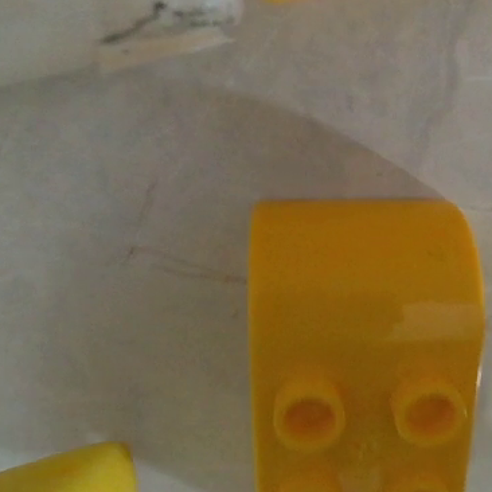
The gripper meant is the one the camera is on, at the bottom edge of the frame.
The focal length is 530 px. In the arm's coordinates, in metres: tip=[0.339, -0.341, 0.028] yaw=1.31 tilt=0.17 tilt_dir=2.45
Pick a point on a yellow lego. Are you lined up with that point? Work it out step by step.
Yellow lego: pixel (360, 377)
Going straight down, the gripper lands at: (323, 470)
Offset right in the picture: about 0.004 m
Offset up in the picture: about 0.026 m
Picture right, in the arm's axes = (cos(yaw), sin(yaw)) = (cos(1.31), sin(1.31)) = (0.258, 0.966)
Picture up, in the arm's axes = (-sin(yaw), cos(yaw)) = (-0.966, 0.258)
Move = offset right * picture right + offset up * picture up = 0.004 * (0.258, 0.966) + 0.026 * (-0.966, 0.258) = (-0.024, 0.011) m
New position = tip + move = (0.339, -0.341) + (-0.024, 0.011) = (0.315, -0.330) m
Length of the move = sqrt((-0.024)^2 + 0.011^2) = 0.026 m
Lined up (within 0.02 m)? 0.026 >= 0.02, so no
